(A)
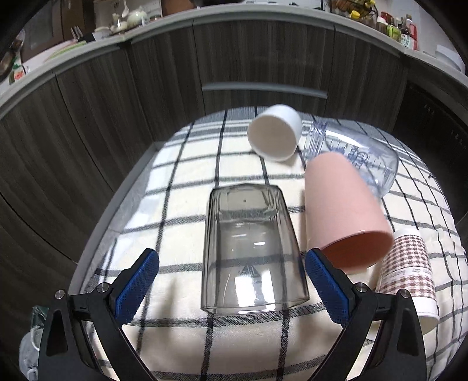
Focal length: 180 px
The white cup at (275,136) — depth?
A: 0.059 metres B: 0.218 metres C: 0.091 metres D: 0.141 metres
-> B
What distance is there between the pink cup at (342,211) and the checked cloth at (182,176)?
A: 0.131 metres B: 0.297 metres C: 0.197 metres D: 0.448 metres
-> C
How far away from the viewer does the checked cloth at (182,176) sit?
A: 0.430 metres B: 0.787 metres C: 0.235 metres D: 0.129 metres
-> C
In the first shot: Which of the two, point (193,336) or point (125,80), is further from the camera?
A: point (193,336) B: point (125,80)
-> B
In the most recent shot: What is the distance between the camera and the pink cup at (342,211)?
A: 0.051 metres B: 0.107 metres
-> B
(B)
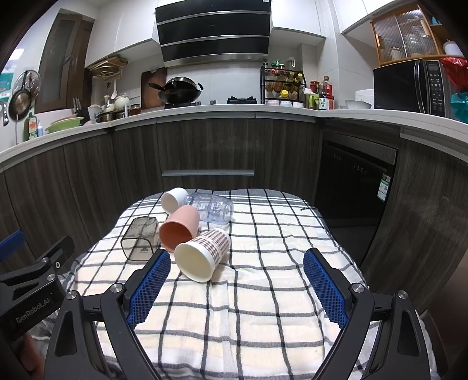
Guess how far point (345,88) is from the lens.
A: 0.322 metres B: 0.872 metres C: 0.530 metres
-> B
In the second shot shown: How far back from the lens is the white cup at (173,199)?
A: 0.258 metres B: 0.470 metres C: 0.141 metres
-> B
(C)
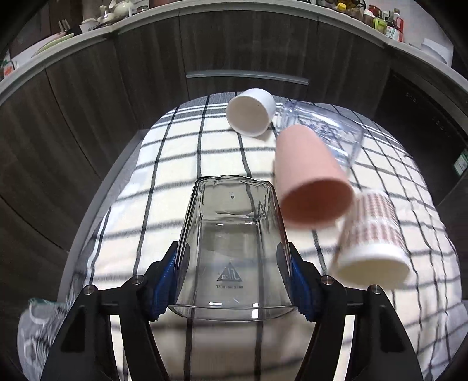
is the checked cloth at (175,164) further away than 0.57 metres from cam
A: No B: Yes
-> A
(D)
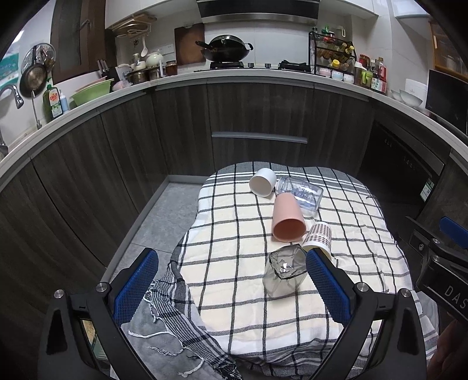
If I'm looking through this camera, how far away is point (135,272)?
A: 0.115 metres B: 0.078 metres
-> B
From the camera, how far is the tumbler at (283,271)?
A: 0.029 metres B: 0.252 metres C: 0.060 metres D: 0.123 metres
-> B
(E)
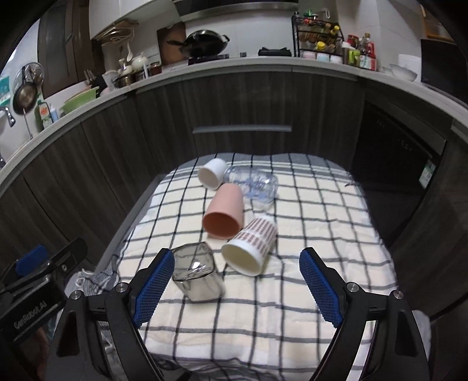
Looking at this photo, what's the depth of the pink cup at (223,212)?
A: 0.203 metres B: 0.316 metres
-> B
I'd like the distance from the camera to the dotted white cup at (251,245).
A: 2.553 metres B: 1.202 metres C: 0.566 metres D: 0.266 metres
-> D
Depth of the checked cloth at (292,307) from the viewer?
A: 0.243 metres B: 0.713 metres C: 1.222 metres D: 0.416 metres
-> A
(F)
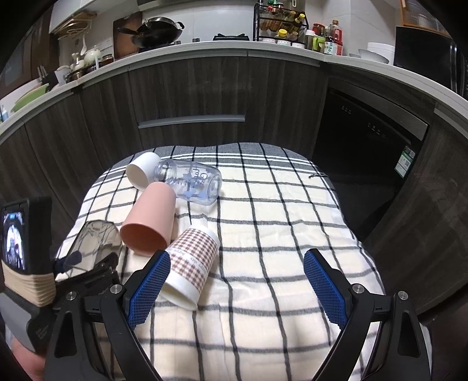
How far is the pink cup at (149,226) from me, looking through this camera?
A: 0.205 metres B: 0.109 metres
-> A
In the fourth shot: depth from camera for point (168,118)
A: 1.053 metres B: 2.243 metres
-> A
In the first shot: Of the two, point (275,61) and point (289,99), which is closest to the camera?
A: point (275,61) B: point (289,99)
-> A
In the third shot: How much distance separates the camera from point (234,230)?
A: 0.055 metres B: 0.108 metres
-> B
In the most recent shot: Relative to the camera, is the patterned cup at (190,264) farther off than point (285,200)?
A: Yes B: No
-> B
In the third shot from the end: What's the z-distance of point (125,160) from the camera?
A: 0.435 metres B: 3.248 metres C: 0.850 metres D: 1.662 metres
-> C
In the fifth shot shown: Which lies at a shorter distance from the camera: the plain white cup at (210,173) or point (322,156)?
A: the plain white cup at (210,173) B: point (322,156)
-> A
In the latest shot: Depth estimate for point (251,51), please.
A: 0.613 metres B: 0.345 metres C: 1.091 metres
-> A
